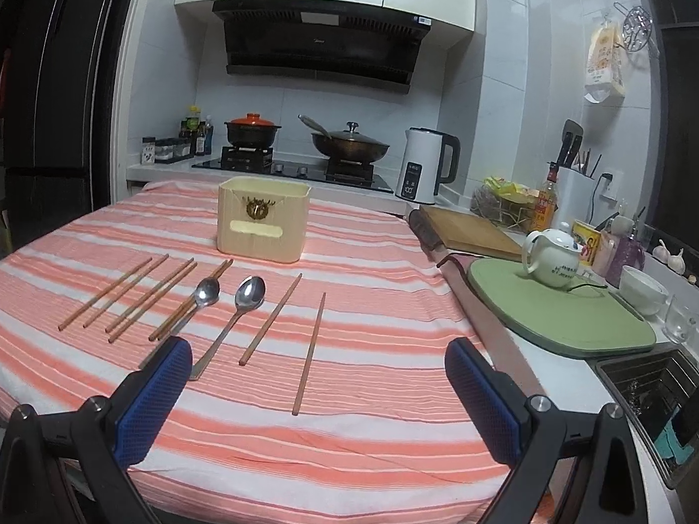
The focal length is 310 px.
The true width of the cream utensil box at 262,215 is 16.1 cm.
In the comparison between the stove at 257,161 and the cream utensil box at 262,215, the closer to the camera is the cream utensil box.
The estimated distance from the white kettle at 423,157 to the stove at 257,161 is 65.1 cm.
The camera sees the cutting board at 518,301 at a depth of 35.5 cm.
